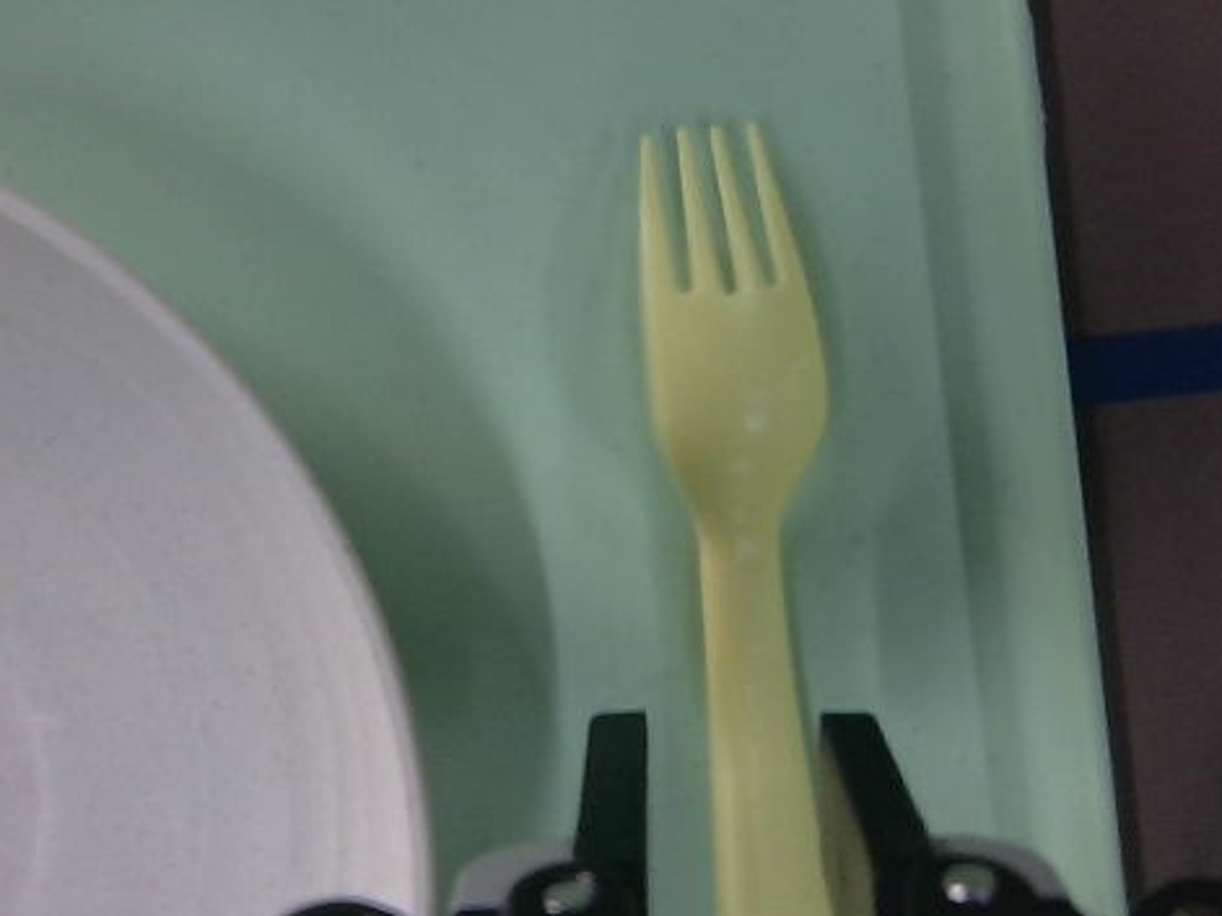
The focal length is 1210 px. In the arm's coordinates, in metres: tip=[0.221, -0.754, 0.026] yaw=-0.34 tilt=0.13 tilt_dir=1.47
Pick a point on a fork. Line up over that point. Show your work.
Fork: at (732, 346)
Where the gripper would land: (731, 769)
Gap right in the image ~ 0.002 m
Gap up in the image ~ 0.060 m
Image right, in the arm's axes = (cos(yaw), sin(yaw)) = (cos(-0.34), sin(-0.34)) = (0.943, -0.333)
Image up, in the arm's axes = (-sin(yaw), cos(yaw)) = (0.333, 0.943)
Move = gap right * image right + gap up * image up = 0.002 * (0.943, -0.333) + 0.060 * (0.333, 0.943) = (0.022, 0.056) m
Target = tip + move = (0.221, -0.754) + (0.022, 0.056) = (0.243, -0.698) m
Length of the move = sqrt(0.022**2 + 0.056**2) = 0.060 m
Lined up already (within 0.02 m)? 0.060 >= 0.02, so no
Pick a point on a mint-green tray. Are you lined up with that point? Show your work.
Mint-green tray: at (323, 16)
Where the gripper would land: (731, 769)
Gap right in the image ~ -0.057 m
Gap up in the image ~ 0.109 m
Image right, in the arm's axes = (cos(yaw), sin(yaw)) = (cos(-0.34), sin(-0.34)) = (0.943, -0.333)
Image up, in the arm's axes = (-sin(yaw), cos(yaw)) = (0.333, 0.943)
Move = gap right * image right + gap up * image up = -0.057 * (0.943, -0.333) + 0.109 * (0.333, 0.943) = (-0.017, 0.122) m
Target = tip + move = (0.221, -0.754) + (-0.017, 0.122) = (0.204, -0.632) m
Length of the move = sqrt((-0.017)**2 + 0.122**2) = 0.123 m
Lined up (within 0.02 m)? 0.123 >= 0.02, so no
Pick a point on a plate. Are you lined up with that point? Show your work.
Plate: at (110, 735)
Where the gripper would land: (731, 769)
Gap right in the image ~ -0.091 m
Gap up in the image ~ 0.005 m
Image right, in the arm's axes = (cos(yaw), sin(yaw)) = (cos(-0.34), sin(-0.34)) = (0.943, -0.333)
Image up, in the arm's axes = (-sin(yaw), cos(yaw)) = (0.333, 0.943)
Move = gap right * image right + gap up * image up = -0.091 * (0.943, -0.333) + 0.005 * (0.333, 0.943) = (-0.084, 0.035) m
Target = tip + move = (0.221, -0.754) + (-0.084, 0.035) = (0.137, -0.719) m
Length of the move = sqrt((-0.084)**2 + 0.035**2) = 0.091 m
Lined up (within 0.02 m)? 0.091 >= 0.02, so no
